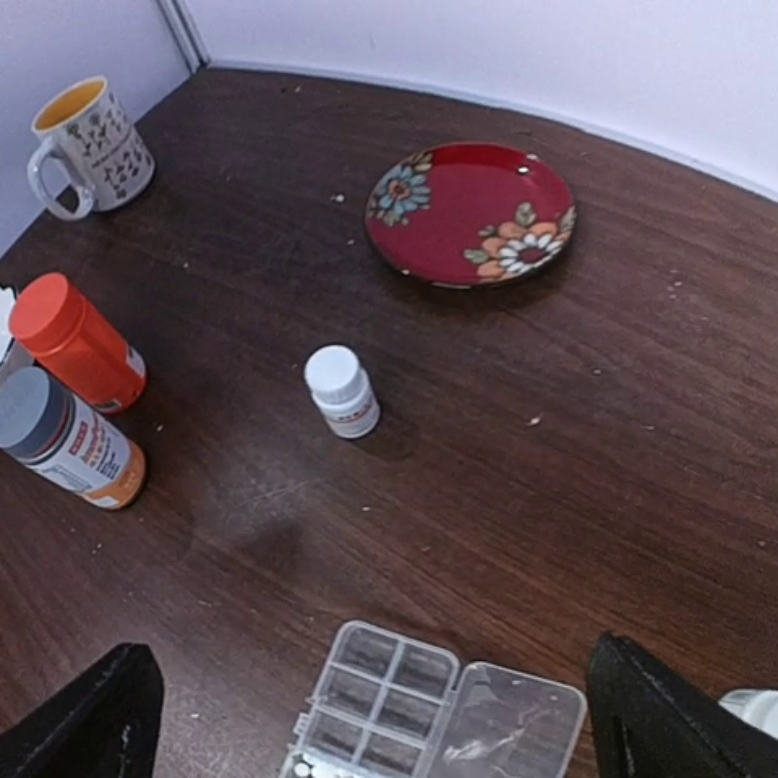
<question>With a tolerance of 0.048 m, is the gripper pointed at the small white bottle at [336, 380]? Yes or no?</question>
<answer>yes</answer>
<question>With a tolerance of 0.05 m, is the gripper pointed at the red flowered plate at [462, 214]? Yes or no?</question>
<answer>no</answer>
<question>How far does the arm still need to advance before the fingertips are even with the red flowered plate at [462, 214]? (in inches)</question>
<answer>Looks like 14.1 in.</answer>
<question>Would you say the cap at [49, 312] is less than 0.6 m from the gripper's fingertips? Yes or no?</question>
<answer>yes</answer>
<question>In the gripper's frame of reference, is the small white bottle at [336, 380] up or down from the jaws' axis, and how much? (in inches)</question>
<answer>It's 1.1 in down.</answer>
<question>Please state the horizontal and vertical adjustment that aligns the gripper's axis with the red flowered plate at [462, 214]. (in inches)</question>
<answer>Go 2.8 in right and 1.8 in up.</answer>
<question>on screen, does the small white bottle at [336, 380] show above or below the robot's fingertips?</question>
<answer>In the picture, the small white bottle at [336, 380] is above the robot's fingertips.</answer>
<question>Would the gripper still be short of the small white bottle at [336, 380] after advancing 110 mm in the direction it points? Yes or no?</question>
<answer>yes</answer>
